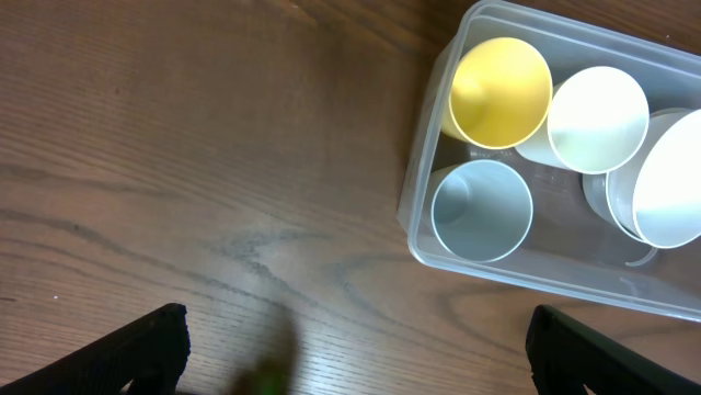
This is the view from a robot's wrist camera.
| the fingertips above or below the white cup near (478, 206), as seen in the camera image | below |
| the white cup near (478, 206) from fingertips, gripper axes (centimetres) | right: 11.4; down: 7.8; forward: 21.7 |
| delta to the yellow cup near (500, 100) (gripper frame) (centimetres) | right: 12.5; up: 1.4; forward: 23.8 |
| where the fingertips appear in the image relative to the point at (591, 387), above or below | above |
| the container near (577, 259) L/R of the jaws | right |
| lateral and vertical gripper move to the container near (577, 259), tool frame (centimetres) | right: 23.2; down: 14.5 |
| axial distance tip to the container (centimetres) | 22.9 |
